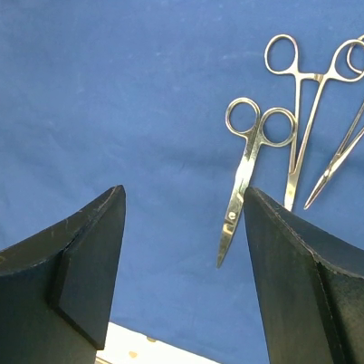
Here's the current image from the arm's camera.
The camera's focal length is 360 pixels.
[request] Report the distance the cloth at pixel (72, 74) lies ahead of the fingertips along the gripper's heading. Report lengths in mm. Tell me briefly.
[reply] Estimated 175 millimeters.
[request] Looking at the image, how far left or right of the fingertips is the cloth at pixel (72, 74), in mm? Tell me briefly.
[reply] Roughly 102 millimeters left for the cloth at pixel (72, 74).
